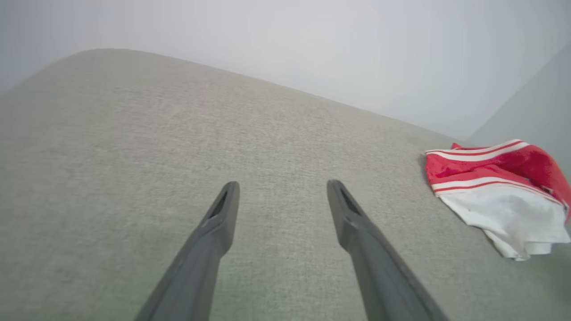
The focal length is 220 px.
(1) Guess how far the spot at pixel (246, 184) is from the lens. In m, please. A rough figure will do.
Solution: Around 0.21 m.
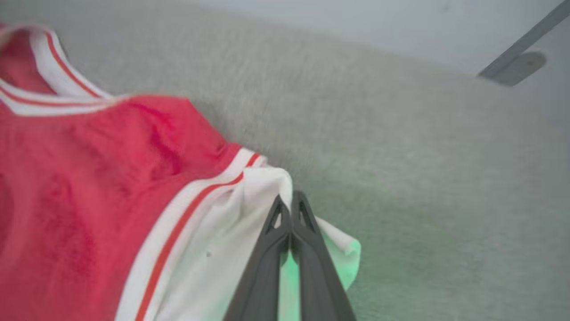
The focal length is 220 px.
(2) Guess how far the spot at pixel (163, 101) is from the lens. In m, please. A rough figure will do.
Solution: Around 0.16 m.
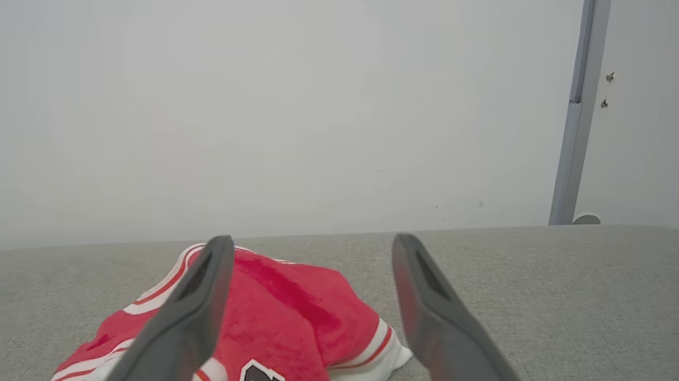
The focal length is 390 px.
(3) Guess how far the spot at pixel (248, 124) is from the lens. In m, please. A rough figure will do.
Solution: Around 0.51 m.
